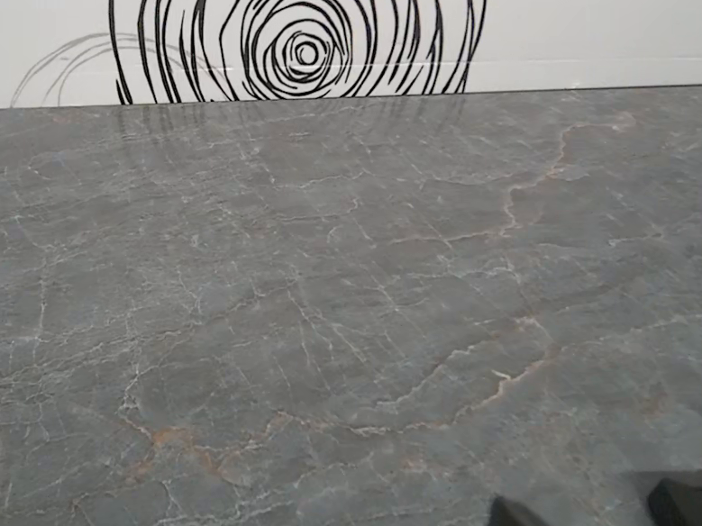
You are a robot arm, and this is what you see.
how far is the point at (647, 77) from the point at (235, 146) in real life
Answer in inches. Roughly is fine. Digits only.
16
Which sits closer to the camera, the point at (606, 13) or the point at (217, 180), in this frame?
point at (217, 180)
Kindly provide the distance between the point at (606, 13) and the point at (588, 332). Answer in inches. Roughly is fine. Digits only.
13
Estimate the camera's range to the point at (101, 117). Answer in inches. Roughly is fine. Digits only.
17
